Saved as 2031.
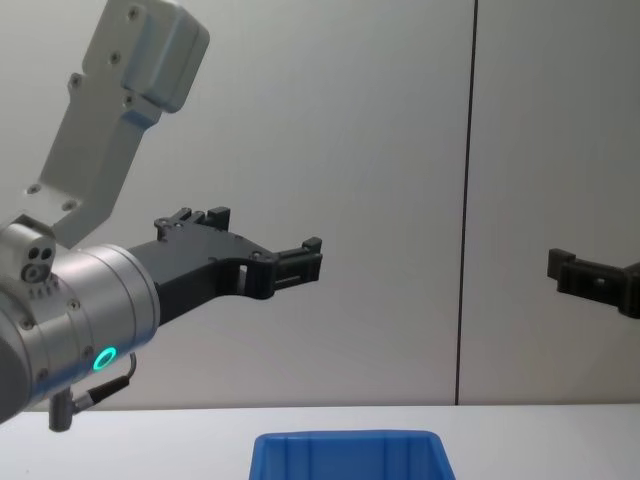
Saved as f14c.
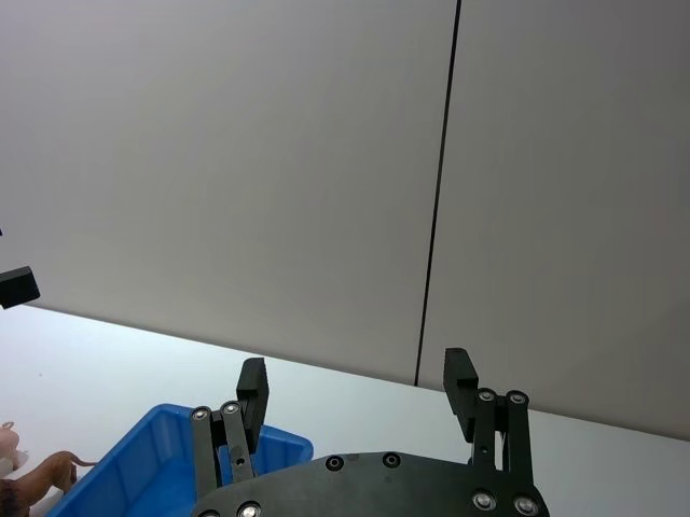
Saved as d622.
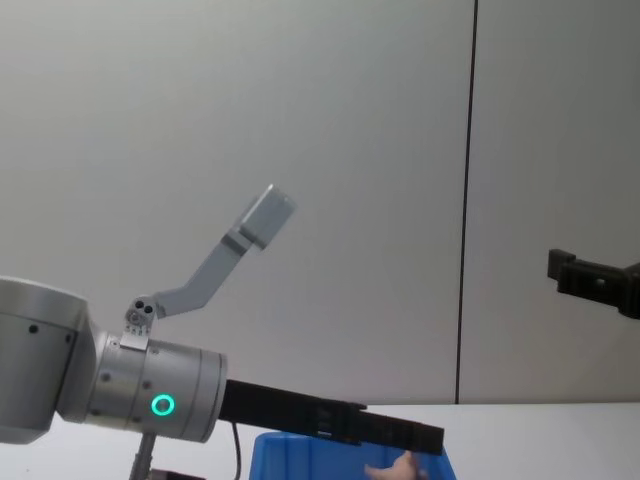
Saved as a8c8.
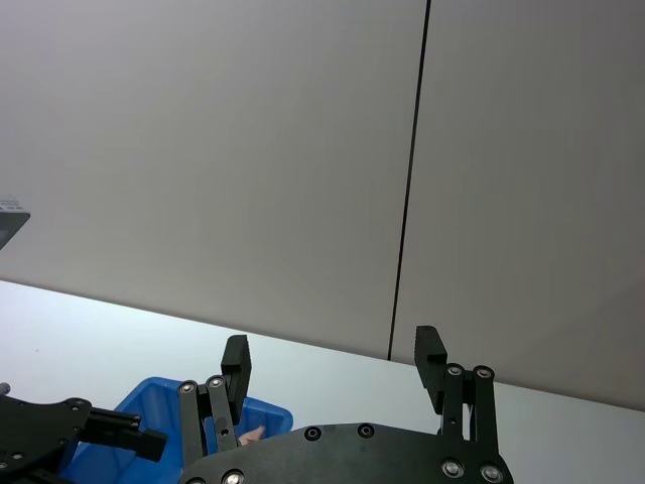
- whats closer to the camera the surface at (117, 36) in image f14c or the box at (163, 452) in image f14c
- the box at (163, 452) in image f14c
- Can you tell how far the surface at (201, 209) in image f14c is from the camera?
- 59.3 cm
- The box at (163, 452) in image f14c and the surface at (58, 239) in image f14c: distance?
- 44.4 cm
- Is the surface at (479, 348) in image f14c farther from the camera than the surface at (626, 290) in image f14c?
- yes
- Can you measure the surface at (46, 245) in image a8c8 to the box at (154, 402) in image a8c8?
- 45.6 cm
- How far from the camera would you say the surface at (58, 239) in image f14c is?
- 69.6 cm
